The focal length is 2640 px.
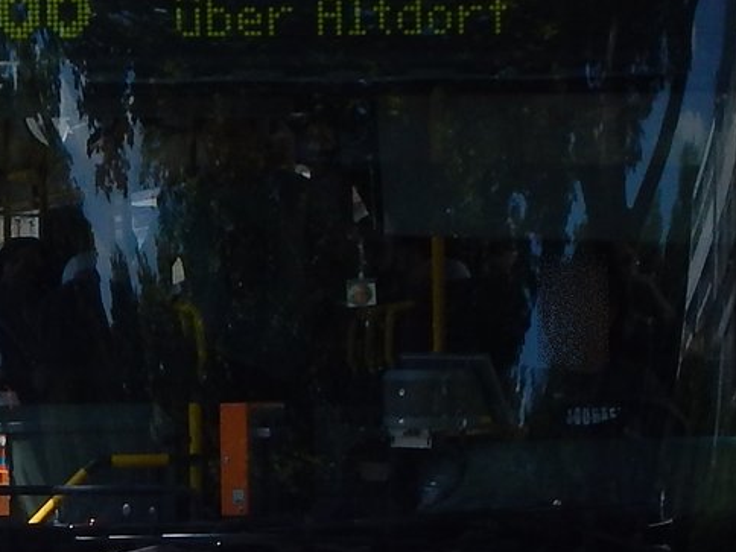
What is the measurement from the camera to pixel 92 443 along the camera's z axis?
21.5 ft

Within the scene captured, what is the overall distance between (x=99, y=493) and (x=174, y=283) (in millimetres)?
559

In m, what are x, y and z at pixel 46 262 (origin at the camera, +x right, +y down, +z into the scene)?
(-0.81, -0.03, 6.60)

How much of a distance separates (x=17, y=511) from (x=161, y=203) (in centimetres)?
85

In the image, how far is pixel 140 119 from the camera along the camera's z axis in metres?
6.65

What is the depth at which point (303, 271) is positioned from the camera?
661cm

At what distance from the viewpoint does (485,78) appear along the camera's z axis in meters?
6.70

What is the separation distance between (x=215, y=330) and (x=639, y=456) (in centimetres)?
111

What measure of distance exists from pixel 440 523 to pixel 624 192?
38.1 inches

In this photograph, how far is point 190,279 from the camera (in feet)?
21.7

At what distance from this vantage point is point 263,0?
671 centimetres

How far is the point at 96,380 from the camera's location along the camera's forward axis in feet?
21.6

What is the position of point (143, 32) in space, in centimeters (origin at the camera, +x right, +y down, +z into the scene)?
(-57, -61, 669)

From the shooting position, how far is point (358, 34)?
669 centimetres

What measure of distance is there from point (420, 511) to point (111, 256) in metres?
1.00

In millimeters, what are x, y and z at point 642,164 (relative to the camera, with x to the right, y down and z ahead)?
(693, -279, 6729)

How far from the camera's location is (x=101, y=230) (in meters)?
6.63

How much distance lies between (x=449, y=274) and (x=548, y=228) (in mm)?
279
